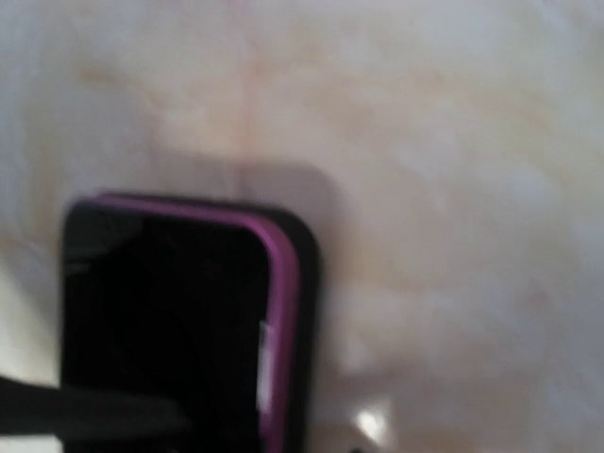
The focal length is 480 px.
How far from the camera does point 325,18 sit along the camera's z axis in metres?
0.11

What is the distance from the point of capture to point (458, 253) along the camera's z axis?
0.315ft

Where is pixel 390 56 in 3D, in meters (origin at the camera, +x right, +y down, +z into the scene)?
(0.020, -0.038, 0.102)

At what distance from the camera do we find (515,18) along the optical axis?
9.0 centimetres

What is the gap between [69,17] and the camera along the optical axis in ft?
0.49

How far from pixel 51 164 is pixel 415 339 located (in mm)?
128

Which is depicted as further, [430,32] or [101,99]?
[101,99]

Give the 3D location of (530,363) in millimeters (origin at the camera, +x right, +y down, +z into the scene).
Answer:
(47, 28, 89)

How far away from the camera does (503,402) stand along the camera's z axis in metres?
0.09

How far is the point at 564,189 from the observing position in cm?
8.7

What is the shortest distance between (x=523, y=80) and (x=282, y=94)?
5.5cm

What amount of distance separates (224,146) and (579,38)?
0.279 feet

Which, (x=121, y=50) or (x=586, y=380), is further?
(x=121, y=50)

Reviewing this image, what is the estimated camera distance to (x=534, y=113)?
8.9 centimetres

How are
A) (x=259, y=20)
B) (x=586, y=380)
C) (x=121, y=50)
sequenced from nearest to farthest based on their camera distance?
(x=586, y=380), (x=259, y=20), (x=121, y=50)

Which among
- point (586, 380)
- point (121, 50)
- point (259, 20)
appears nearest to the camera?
point (586, 380)

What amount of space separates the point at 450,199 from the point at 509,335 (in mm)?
30

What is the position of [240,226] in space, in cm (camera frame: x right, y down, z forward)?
(-1.1, 0.0, 9.4)

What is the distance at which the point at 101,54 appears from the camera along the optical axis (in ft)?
0.46

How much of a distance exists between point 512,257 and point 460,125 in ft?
0.10

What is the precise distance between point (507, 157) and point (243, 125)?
63 millimetres

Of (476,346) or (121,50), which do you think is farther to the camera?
(121,50)

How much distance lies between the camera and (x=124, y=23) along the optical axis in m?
0.14
